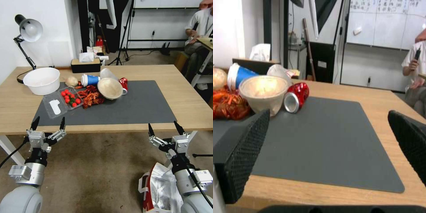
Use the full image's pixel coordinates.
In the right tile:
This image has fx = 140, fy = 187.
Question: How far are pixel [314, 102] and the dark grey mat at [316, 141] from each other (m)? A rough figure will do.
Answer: approx 0.23 m

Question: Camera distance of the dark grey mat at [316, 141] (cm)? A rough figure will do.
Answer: Approximately 35 cm.

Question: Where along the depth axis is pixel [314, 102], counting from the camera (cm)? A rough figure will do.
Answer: Around 57 cm.

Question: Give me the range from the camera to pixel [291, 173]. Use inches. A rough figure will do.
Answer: Around 11 in.

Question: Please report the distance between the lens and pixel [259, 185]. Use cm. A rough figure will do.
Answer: Pixel [259, 185] sits about 24 cm away.

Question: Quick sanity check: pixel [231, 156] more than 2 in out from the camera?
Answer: Yes

